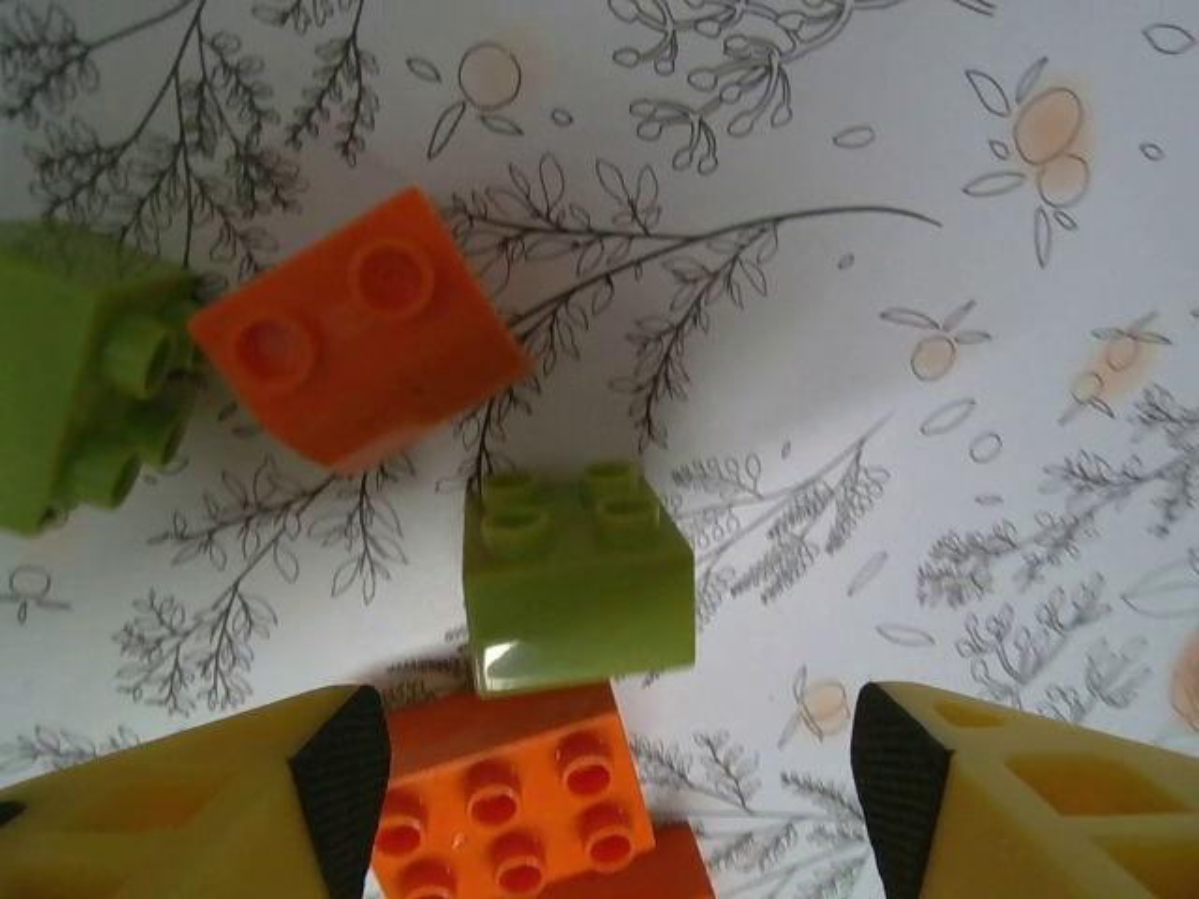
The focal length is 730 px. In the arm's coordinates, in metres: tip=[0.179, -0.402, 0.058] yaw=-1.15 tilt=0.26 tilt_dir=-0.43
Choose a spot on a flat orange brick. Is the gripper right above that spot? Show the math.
Flat orange brick: pixel (508, 825)
Where the gripper would land: (603, 669)
Error right in the picture ≈ -0.015 m
Error up in the picture ≈ -0.033 m
Picture right, in the arm's axes = (cos(yaw), sin(yaw)) = (cos(-1.15), sin(-1.15)) = (0.408, -0.913)
Picture up, in the arm's axes = (-sin(yaw), cos(yaw)) = (0.913, 0.408)
Move = error right × picture right + error up × picture up = -0.015 × (0.408, -0.913) + (-0.033) × (0.913, 0.408) = (-0.036, 0.000) m
Target = tip + move = (0.179, -0.402) + (-0.036, 0.000) = (0.143, -0.402) m
Length of the move = √((-0.036)² + 0.000²) = 0.036 m
Lined up (within 0.02 m)? 0.036 ≥ 0.02, so no
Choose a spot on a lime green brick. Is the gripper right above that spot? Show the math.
Lime green brick: pixel (577, 583)
Where the gripper would land: (603, 669)
Error right in the picture ≈ -0.003 m
Error up in the picture ≈ 0.015 m
Picture right, in the arm's axes = (cos(yaw), sin(yaw)) = (cos(-1.15), sin(-1.15)) = (0.408, -0.913)
Picture up, in the arm's axes = (-sin(yaw), cos(yaw)) = (0.913, 0.408)
Move = error right × picture right + error up × picture up = -0.003 × (0.408, -0.913) + 0.015 × (0.913, 0.408) = (0.012, 0.009) m
Target = tip + move = (0.179, -0.402) + (0.012, 0.009) = (0.191, -0.393) m
Length of the move = √(0.012² + 0.009²) = 0.015 m
Lined up (within 0.02 m)? 0.015 < 0.02, so yes
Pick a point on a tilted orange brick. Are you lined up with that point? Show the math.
Tilted orange brick: pixel (355, 347)
Where the gripper would land: (603, 669)
Error right in the picture ≈ -0.029 m
Error up in the picture ≈ 0.048 m
Picture right, in the arm's axes = (cos(yaw), sin(yaw)) = (cos(-1.15), sin(-1.15)) = (0.408, -0.913)
Picture up, in the arm's axes = (-sin(yaw), cos(yaw)) = (0.913, 0.408)
Move = error right × picture right + error up × picture up = -0.029 × (0.408, -0.913) + 0.048 × (0.913, 0.408) = (0.032, 0.046) m
Target = tip + move = (0.179, -0.402) + (0.032, 0.046) = (0.211, -0.356) m
Length of the move = √(0.032² + 0.046²) = 0.056 m
Lined up (within 0.02 m)? 0.056 ≥ 0.02, so no
